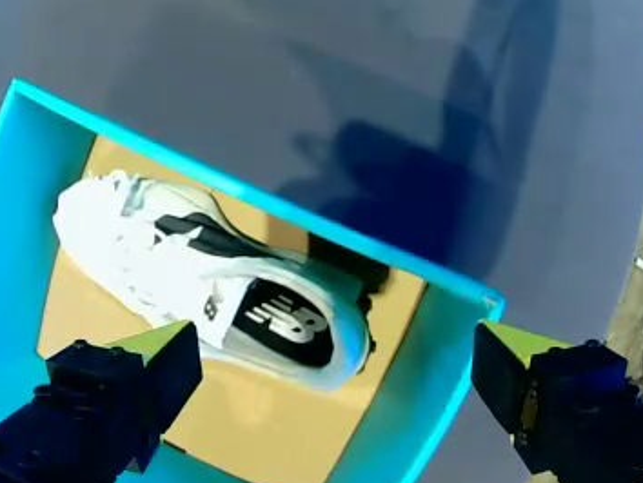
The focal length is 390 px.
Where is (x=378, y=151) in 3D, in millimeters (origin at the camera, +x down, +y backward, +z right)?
(-81, -338, 52)

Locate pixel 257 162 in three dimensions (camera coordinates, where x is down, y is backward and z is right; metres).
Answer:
(-0.071, -0.340, -0.059)

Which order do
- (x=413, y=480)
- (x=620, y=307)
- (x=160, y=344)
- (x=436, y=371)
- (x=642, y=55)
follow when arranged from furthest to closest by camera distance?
(x=620, y=307), (x=642, y=55), (x=436, y=371), (x=413, y=480), (x=160, y=344)

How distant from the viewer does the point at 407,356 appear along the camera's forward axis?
12.36 inches

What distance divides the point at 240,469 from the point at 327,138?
35.1cm

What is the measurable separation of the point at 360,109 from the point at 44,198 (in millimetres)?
316

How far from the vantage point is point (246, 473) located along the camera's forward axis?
13.88 inches

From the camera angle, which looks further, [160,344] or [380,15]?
[380,15]

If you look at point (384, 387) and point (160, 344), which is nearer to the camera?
point (160, 344)

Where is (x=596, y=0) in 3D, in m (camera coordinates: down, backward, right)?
(-0.290, -0.321, 0.352)

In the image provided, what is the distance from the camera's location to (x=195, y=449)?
35.2 centimetres

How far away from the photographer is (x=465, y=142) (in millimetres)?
336

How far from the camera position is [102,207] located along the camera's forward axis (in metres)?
0.265

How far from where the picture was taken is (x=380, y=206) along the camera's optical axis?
34.1cm

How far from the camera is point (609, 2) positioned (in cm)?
32.0

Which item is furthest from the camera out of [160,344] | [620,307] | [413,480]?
[620,307]

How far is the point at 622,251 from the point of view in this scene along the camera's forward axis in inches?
13.38

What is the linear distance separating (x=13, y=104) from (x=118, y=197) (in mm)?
116

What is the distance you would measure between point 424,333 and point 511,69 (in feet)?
0.897

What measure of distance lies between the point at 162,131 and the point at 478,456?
0.475 m

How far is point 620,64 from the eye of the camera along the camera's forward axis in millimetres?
326

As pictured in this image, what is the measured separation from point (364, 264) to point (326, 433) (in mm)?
175
